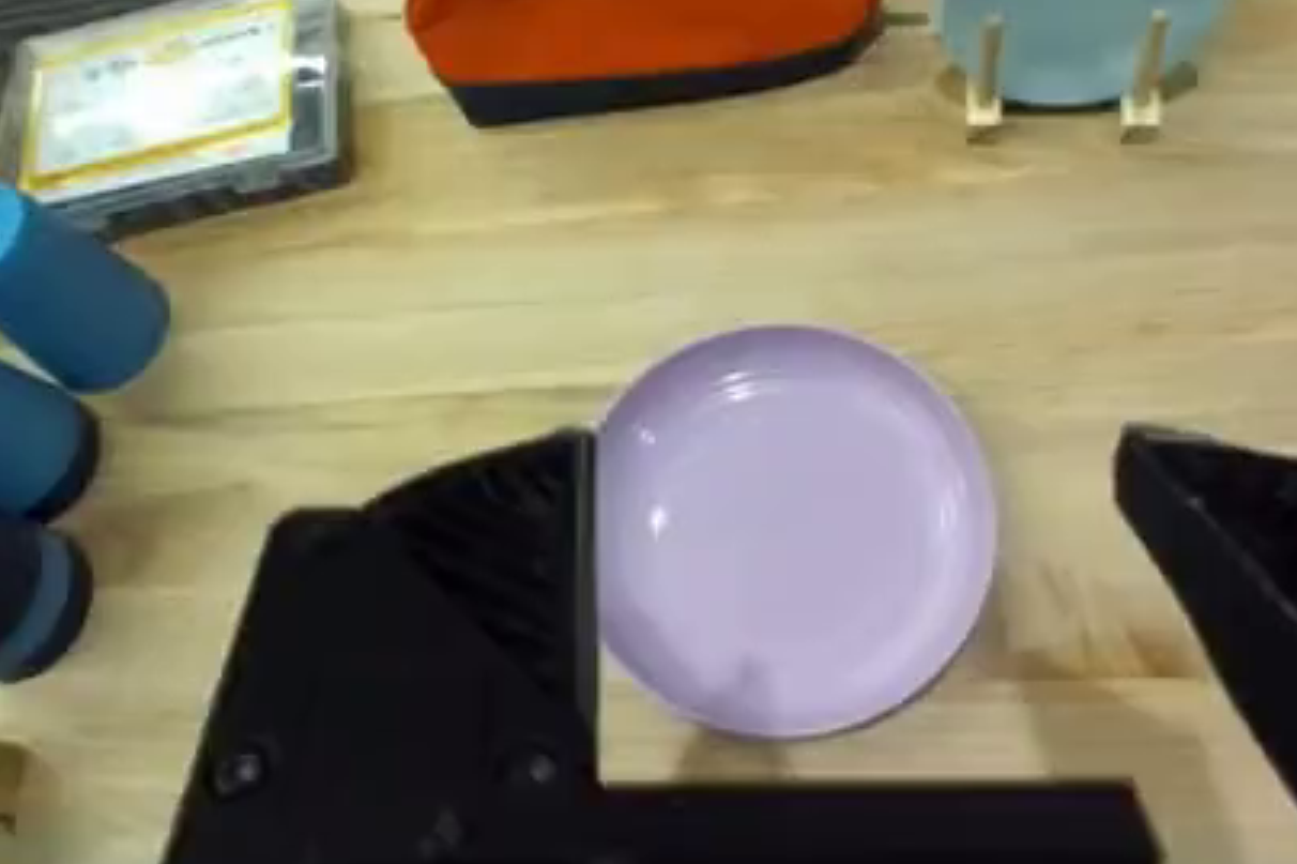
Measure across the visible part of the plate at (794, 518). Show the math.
Physical size: about 17.4 cm
Edge pixels: (796, 329), (796, 737)
Apparent size = 737 - 329 = 408 px
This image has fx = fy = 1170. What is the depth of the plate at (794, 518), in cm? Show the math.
Distance = focal length * physical size / apparent size = 1170 * 17.4 / 408 = 49.9 cm
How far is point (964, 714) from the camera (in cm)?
45.9
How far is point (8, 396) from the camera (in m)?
0.56
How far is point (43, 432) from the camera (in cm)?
57.7
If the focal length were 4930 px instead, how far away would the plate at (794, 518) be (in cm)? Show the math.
Distance = focal length * physical size / apparent size = 4930 * 17.4 / 408 = 210.2 cm
